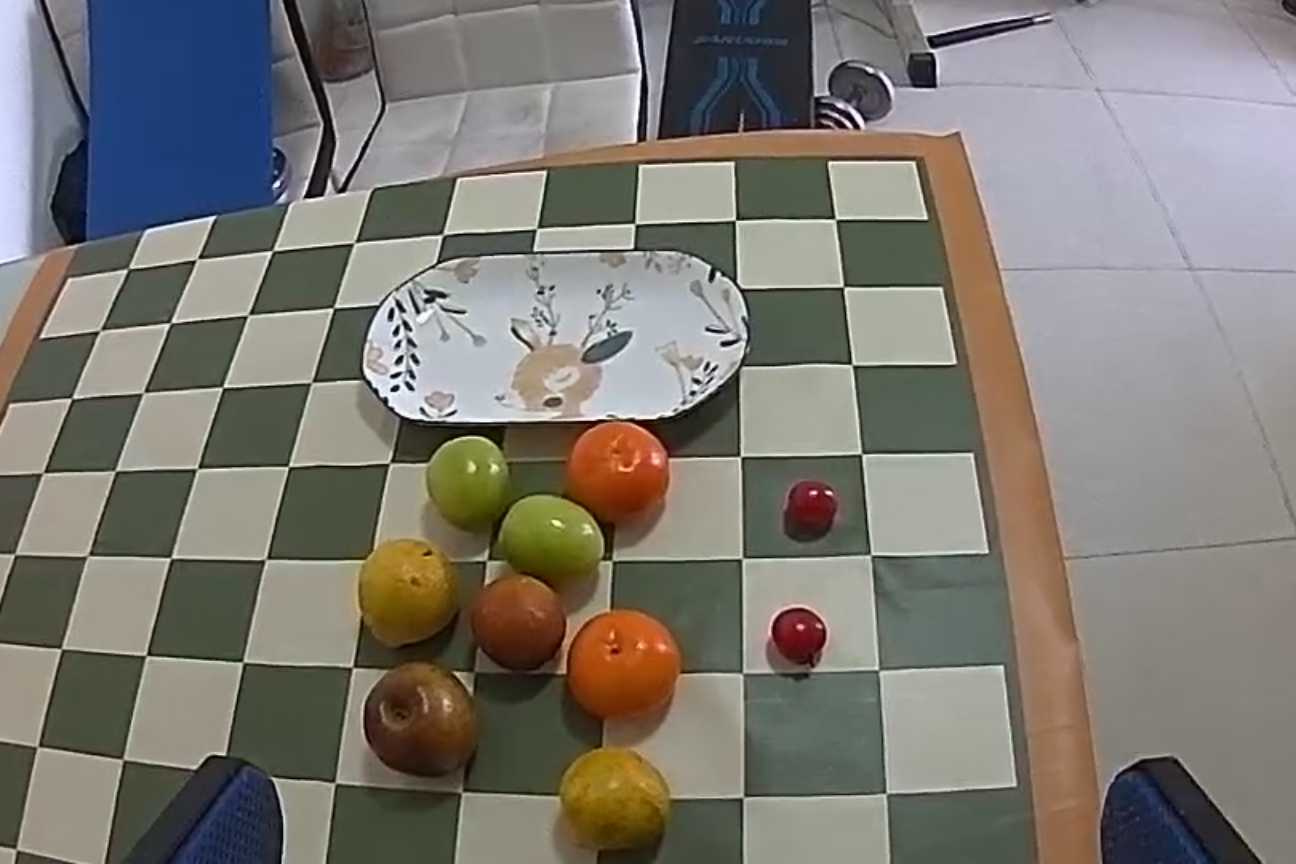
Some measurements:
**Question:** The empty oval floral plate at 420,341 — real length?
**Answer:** The object referred to as the empty oval floral plate at 420,341 is roughly 0.281 m long.

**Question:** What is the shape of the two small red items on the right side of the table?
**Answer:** The two small red items are round.

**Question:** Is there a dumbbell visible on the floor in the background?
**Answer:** Yes, a dumbbell is visible on the floor in the background.

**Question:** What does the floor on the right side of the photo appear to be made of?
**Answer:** The floor appears to be made of tiles.

